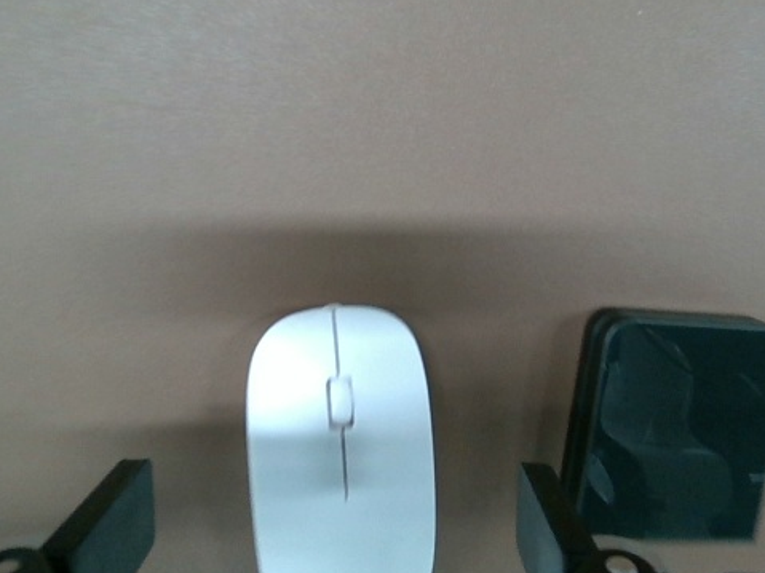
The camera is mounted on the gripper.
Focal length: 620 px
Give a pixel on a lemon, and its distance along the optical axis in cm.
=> This image doesn't seem to have a lemon in it.
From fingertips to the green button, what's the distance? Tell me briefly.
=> This photo doesn't show any green button.
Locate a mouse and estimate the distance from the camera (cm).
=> column 339, row 457, 18.5 centimetres
